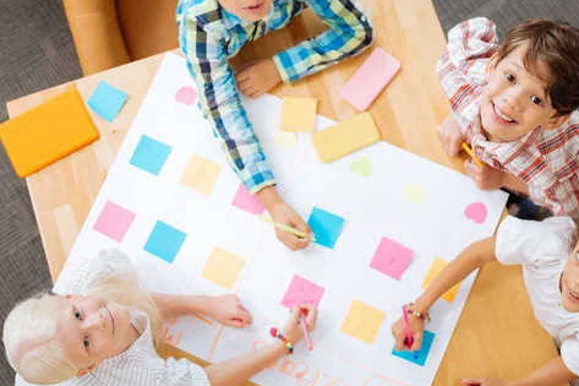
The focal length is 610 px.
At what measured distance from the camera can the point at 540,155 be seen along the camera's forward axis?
106 cm

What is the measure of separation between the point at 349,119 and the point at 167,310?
1.55 ft

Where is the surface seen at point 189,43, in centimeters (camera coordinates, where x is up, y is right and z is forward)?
(27, -18, 110)

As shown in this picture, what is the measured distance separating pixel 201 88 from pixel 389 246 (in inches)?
17.6

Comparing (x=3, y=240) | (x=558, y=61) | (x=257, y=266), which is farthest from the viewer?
(x=3, y=240)

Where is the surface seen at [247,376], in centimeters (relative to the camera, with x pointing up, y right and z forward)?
(-31, -7, 104)

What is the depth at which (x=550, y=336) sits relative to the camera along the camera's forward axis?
1034mm

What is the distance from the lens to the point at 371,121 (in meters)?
1.12

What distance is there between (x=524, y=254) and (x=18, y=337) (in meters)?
0.81

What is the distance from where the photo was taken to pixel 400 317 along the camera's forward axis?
3.45ft

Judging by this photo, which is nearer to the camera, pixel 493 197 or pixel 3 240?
pixel 493 197

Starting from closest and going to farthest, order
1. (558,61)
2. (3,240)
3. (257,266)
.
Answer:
(558,61) → (257,266) → (3,240)

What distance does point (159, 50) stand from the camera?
54.2 inches

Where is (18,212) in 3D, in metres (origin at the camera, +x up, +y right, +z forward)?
(-0.06, -0.78, 1.79)

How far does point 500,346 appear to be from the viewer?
104cm

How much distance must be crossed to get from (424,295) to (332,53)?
0.47m

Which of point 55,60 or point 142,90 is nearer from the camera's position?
point 142,90

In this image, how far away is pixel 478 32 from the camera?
114 centimetres

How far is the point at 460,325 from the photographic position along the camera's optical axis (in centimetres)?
105

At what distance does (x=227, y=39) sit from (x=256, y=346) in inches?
21.7

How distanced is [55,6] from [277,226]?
1.24 m

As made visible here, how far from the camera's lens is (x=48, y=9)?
6.18 ft

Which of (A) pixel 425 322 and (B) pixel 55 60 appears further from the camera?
(B) pixel 55 60
